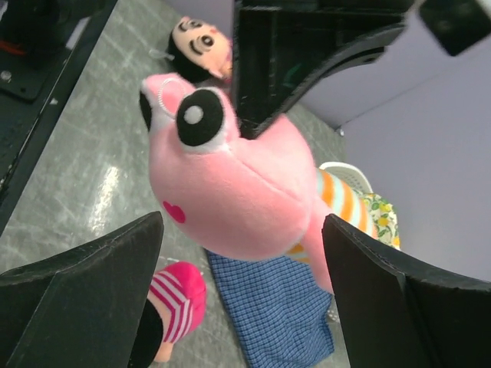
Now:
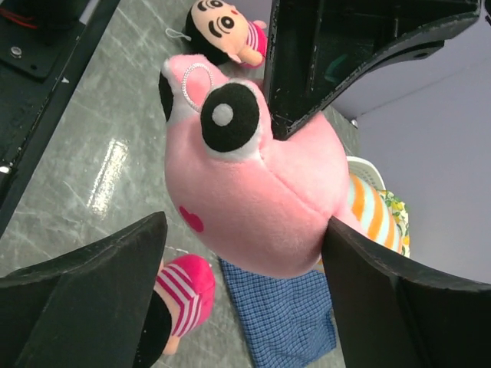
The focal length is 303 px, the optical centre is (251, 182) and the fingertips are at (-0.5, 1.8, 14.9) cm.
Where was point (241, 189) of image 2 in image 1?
[213, 175]
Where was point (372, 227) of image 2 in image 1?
[343, 213]
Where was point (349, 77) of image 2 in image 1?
[303, 82]
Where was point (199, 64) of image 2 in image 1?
[171, 79]
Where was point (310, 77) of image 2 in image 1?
[270, 85]
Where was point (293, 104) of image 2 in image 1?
[258, 109]
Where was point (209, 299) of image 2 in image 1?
[200, 304]
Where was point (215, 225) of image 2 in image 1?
[194, 212]
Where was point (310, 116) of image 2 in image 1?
[273, 119]
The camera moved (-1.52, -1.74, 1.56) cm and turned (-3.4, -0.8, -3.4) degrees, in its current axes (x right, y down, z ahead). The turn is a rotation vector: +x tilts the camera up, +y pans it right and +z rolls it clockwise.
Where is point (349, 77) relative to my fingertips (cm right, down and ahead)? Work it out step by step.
Same point in image 1: (303, 82)
Lens distortion: small
With the camera's turn undone = (303, 82) rotated by (3.4, 0.8, 3.4) degrees = (315, 65)
Disparity in x = 315 − 349 = -34 px
Pixels from centre = 315 − 251 = 64 px
Depth = (focal length × move right − pixels from centre × move ahead) / disparity = (303 × (-1.52) − 64 × 1.56) / (-34) = (-460.56 − 99.84) / (-34) = -560.4 / (-34) = 16.5 cm
Right of the camera = (x − centre x) × depth / focal length = (349 − 251) × 16.5 / 303 = 5.3 cm
Down from the camera = (y − centre y) × depth / focal length = (77 − 182) × 16.5 / 303 = -5.7 cm
Offset = (right, down, depth) − fingertips = (5.3, -5.7, 16.5) − (-0.5, 1.8, 14.9) = (5.8, -7.5, 1.6) cm
Would the fingertips close on that exact spot? no
